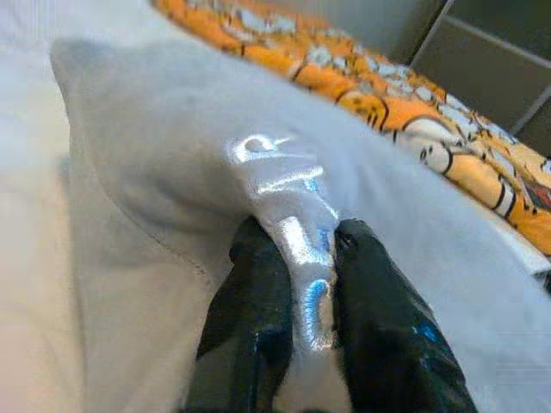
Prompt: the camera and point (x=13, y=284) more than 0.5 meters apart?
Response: No.

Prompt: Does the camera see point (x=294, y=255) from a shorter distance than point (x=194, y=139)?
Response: Yes.

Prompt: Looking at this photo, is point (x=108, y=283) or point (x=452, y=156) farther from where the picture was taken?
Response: Point (x=452, y=156) is farther.

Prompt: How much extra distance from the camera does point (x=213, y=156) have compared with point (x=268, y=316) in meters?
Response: Depth difference is 0.034 meters.

